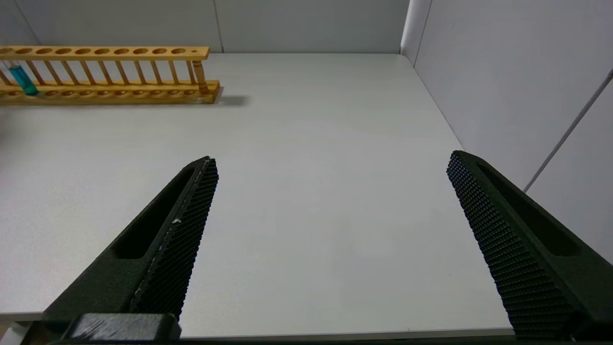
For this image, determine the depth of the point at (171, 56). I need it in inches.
20.3
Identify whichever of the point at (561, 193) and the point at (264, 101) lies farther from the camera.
point at (264, 101)
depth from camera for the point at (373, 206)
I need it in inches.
15.1
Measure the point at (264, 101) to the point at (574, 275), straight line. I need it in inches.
21.7
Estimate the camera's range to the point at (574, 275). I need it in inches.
2.8
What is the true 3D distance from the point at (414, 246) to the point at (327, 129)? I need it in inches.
9.8
